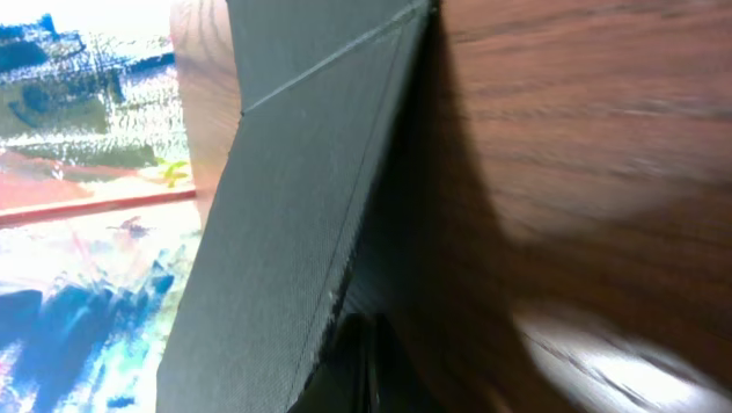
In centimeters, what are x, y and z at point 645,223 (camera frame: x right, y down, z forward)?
(3.7, 0.2, 4.9)

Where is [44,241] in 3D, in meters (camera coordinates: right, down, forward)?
(-0.706, 0.078, 0.809)

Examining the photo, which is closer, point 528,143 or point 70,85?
point 528,143

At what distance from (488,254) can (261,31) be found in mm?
163

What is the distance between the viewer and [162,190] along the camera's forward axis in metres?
0.893

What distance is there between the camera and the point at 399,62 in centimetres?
8.4

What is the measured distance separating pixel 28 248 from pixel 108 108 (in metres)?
0.351

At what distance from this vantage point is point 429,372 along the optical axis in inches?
4.01

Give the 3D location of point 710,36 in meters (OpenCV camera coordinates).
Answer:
(0.037, -0.018, 0.040)

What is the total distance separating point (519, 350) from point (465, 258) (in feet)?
0.067

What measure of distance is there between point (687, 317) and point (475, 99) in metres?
0.046

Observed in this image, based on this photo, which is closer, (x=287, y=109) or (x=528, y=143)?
(x=528, y=143)

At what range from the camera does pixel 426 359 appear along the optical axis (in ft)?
0.335

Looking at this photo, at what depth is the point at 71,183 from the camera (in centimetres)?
80.2

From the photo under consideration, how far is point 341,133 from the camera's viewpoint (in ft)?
0.332

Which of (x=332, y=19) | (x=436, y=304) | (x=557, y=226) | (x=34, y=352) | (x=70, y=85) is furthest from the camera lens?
(x=34, y=352)

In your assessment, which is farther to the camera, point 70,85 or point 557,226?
point 70,85

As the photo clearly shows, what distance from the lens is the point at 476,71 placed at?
69 millimetres

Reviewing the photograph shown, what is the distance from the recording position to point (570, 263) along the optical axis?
60mm

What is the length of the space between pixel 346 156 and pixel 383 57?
2.5 centimetres

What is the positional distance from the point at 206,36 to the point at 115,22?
0.589 m

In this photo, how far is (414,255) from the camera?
98mm

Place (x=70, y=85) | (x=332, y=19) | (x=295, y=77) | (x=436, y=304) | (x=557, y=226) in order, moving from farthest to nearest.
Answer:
(x=70, y=85) > (x=295, y=77) > (x=332, y=19) > (x=436, y=304) > (x=557, y=226)
